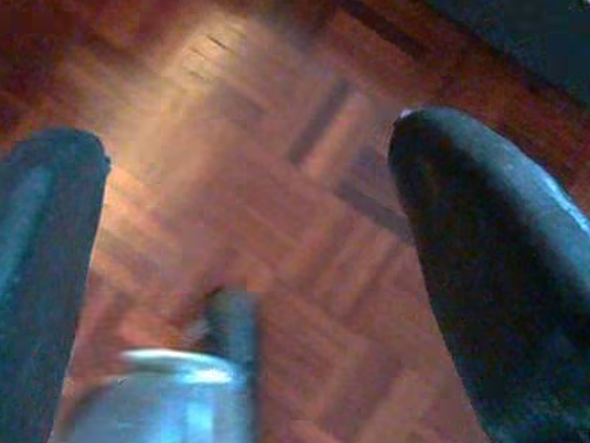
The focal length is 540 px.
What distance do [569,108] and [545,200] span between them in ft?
2.306

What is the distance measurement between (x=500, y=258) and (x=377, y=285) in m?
0.620

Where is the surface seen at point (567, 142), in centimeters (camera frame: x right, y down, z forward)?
(33.3, -9.8, 68.9)

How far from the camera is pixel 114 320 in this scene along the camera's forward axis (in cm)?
64.8

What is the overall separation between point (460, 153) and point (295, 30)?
24.89 inches

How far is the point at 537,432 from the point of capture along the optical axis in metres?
0.068

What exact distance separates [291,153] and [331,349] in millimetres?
242

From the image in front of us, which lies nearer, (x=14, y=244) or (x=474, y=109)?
(x=14, y=244)

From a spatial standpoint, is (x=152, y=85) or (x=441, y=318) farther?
(x=152, y=85)

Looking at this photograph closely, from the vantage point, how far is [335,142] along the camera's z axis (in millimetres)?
673

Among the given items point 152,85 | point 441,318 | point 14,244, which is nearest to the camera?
point 14,244

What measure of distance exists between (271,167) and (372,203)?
132 mm

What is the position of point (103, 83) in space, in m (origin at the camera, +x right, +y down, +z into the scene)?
(-0.239, -0.172, 0.650)

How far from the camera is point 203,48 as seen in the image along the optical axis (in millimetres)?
660

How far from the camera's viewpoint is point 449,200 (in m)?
0.080

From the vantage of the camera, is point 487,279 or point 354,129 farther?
point 354,129

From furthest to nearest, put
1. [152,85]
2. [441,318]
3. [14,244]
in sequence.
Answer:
[152,85] > [441,318] > [14,244]

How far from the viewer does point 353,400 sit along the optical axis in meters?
0.674

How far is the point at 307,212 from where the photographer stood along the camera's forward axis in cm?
67.5

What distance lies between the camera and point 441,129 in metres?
0.087

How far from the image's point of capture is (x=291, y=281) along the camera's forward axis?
671mm

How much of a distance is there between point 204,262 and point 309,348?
6.41 inches

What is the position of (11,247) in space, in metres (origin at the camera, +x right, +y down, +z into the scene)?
(-0.032, 0.003, 0.059)
